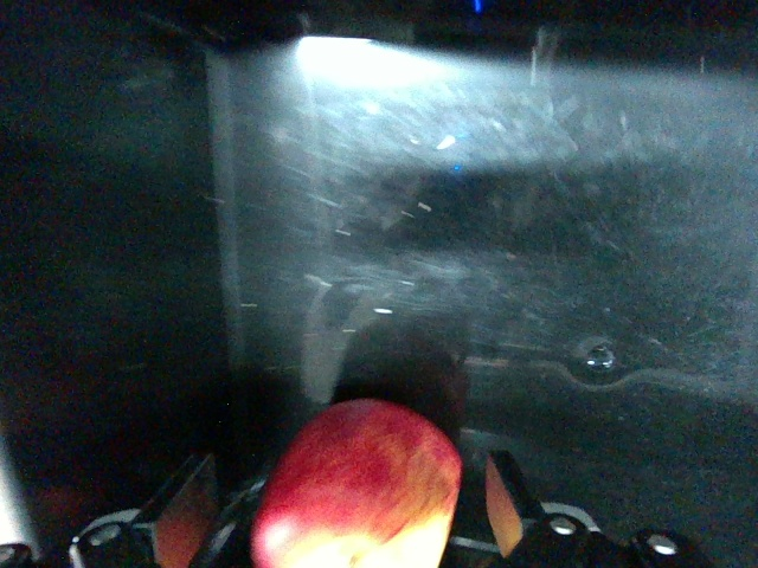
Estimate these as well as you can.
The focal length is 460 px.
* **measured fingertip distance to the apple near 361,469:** 1.6 cm
